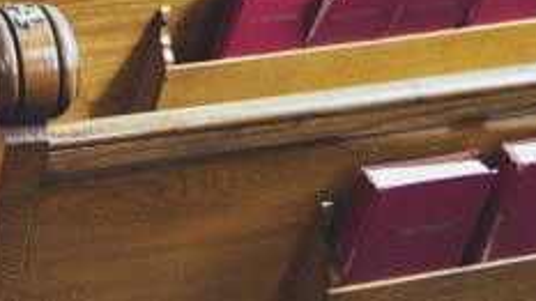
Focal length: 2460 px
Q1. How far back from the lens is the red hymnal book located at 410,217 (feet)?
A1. 9.4

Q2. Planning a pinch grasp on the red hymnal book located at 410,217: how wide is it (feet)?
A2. 0.5

